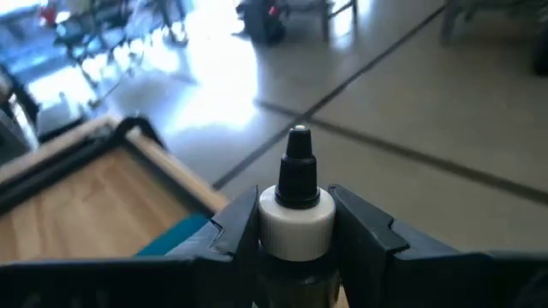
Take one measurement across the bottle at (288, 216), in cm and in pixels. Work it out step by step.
Actual size ≈ 2.3 cm
Opposite edges: (259, 216), (334, 216)
Apparent size = 334 - 259 = 75 px
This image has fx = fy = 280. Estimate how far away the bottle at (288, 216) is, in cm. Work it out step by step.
Depth = focal length * actual size / apparent size = 280 * 2.3 / 75 = 8.6 cm
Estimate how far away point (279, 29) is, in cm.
346.6
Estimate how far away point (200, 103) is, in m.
2.56
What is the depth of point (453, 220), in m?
1.15
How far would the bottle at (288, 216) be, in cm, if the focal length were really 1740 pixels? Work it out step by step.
Depth = focal length * actual size / apparent size = 1740 * 2.3 / 75 = 53.4 cm
